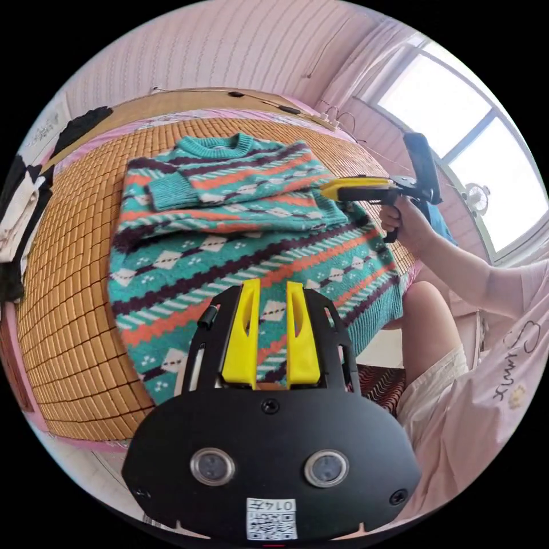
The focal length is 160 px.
Operator: closer one? pixel (x=219, y=242) / pixel (x=328, y=221)
Robot: pixel (x=219, y=242)
Operator: Tell me which of pixel (x=347, y=277) and pixel (x=166, y=230) is more distant from the lens.
Robot: pixel (x=347, y=277)
Operator: What depth does the camera see pixel (x=377, y=326) at? Give it in cm. Leave out the unit.
Robot: 33.1
Operator: Using depth, how far is pixel (x=219, y=242) from pixel (x=166, y=230)? Give it in cm. Leave out the unit.
Robot: 8.5
Operator: How distant is pixel (x=269, y=370) from pixel (x=414, y=324)? Give it in cm. Leave out the unit.
Robot: 47.3
